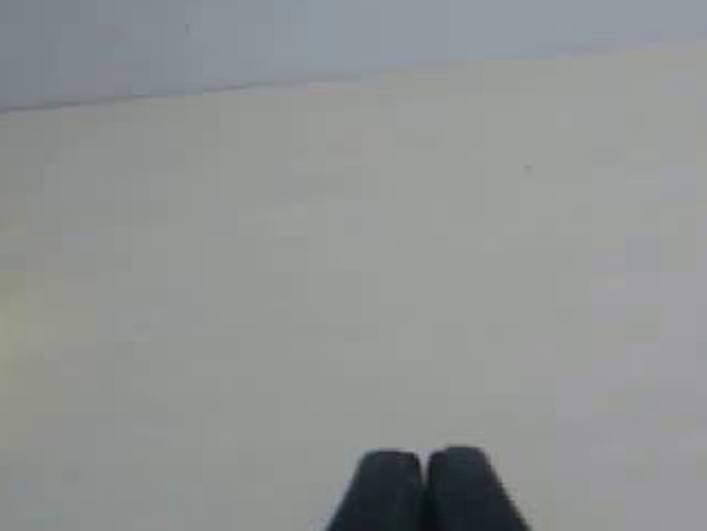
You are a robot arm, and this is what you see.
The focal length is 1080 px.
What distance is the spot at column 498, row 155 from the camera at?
Somewhere near 58.3 cm.
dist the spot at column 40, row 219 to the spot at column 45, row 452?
About 18.7 cm.
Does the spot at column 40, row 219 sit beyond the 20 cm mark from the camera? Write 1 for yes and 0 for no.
1
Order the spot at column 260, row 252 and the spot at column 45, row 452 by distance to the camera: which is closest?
That's the spot at column 45, row 452.
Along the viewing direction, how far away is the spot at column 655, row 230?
Roughly 50.4 cm from the viewpoint.
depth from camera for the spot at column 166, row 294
About 50.6 cm.
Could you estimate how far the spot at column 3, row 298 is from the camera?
Estimated at 51.9 cm.
